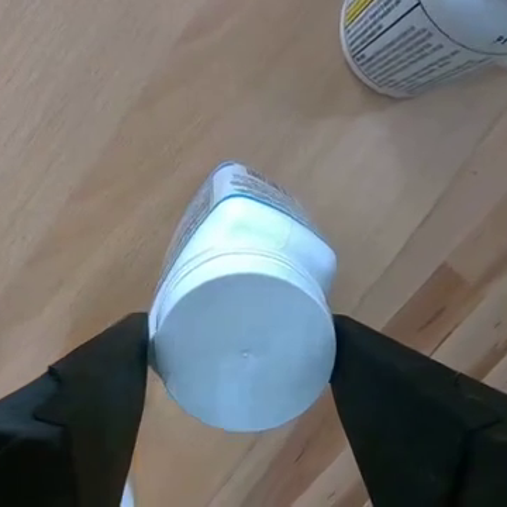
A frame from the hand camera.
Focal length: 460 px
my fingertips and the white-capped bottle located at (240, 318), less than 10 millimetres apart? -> No.
